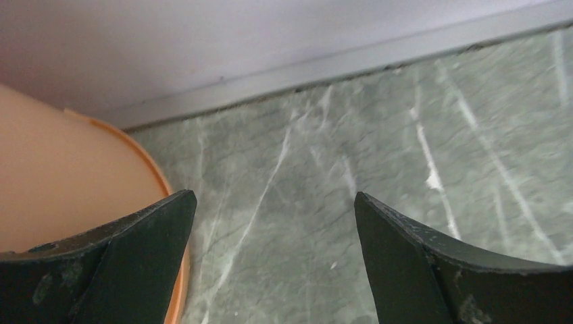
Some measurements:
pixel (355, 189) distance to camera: 0.202m.
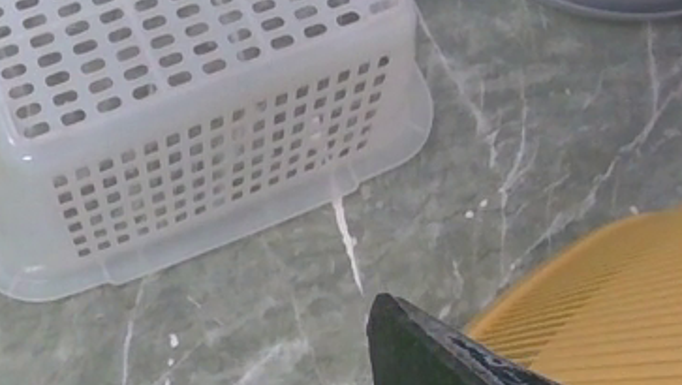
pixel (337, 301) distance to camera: 0.429m.
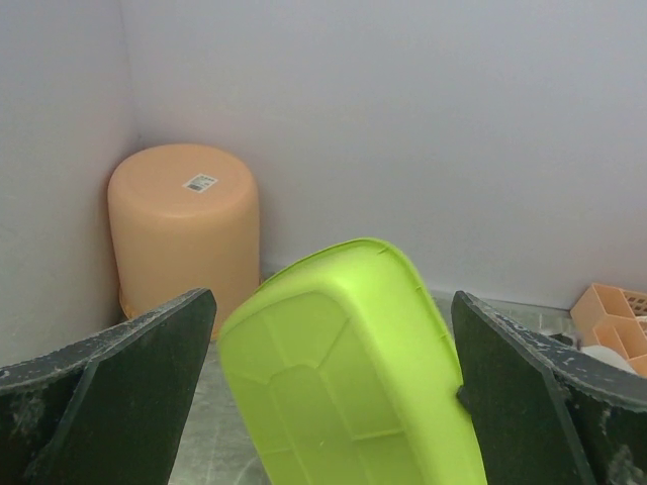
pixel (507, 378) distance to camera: 0.094m.
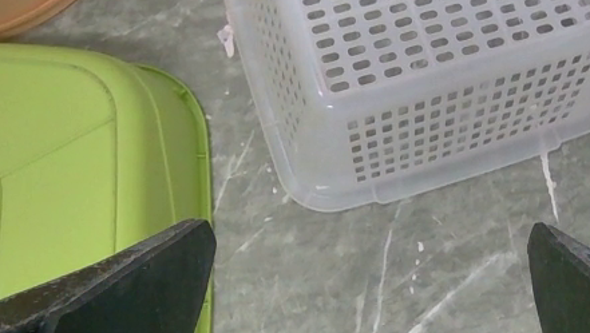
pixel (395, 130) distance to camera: 0.350m.
